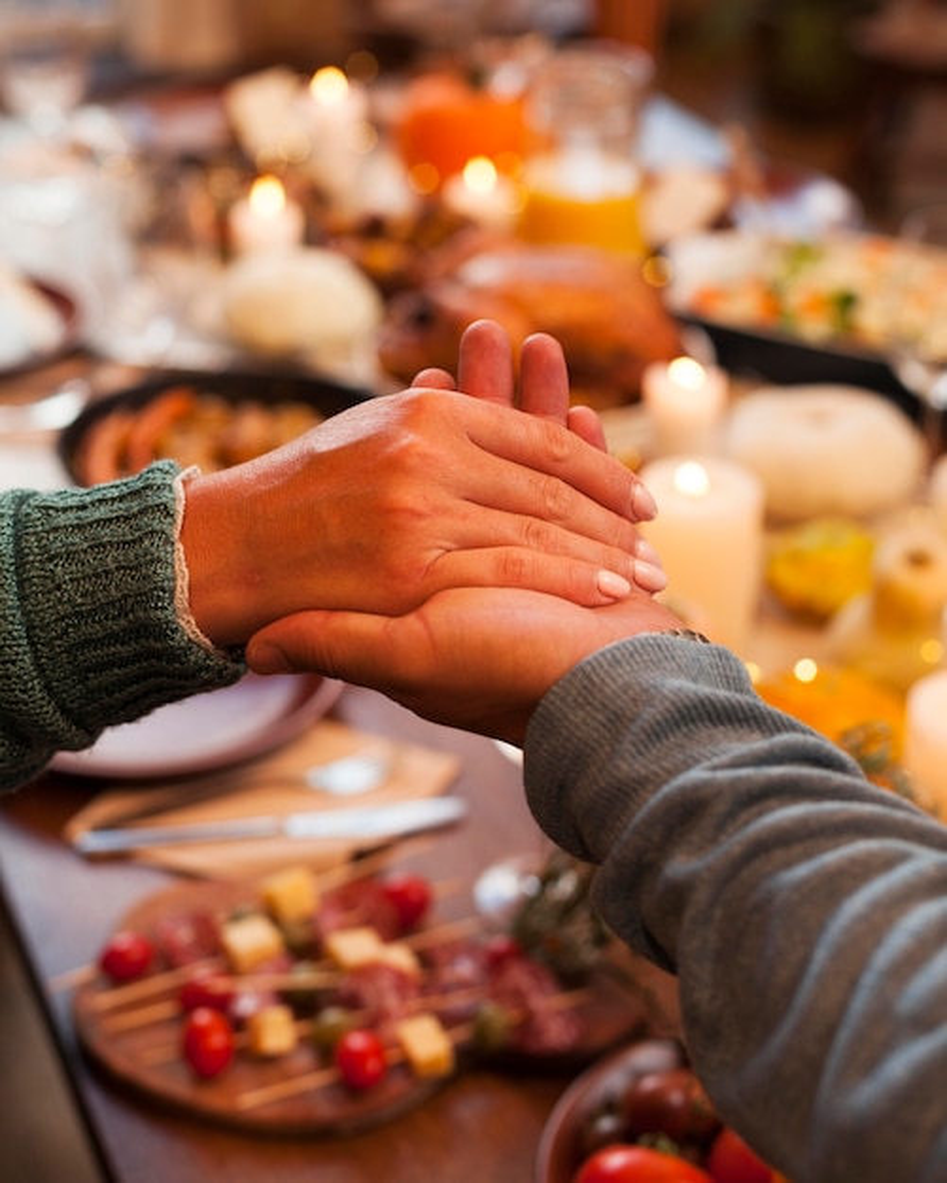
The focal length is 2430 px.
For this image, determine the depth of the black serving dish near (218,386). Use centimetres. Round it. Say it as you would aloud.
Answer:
One hundred sixty-seven centimetres
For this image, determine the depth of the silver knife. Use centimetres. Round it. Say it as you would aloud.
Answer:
One hundred thirty-one centimetres
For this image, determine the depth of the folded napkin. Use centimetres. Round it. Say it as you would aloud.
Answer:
One hundred thirty-three centimetres
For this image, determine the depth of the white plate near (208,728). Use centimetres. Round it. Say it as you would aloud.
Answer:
One hundred thirty-nine centimetres
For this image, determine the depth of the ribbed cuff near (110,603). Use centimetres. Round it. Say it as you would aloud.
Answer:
One hundred three centimetres
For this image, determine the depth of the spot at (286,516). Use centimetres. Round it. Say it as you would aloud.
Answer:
One hundred five centimetres
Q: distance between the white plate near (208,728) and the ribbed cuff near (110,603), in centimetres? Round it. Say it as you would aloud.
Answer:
Thirty-six centimetres
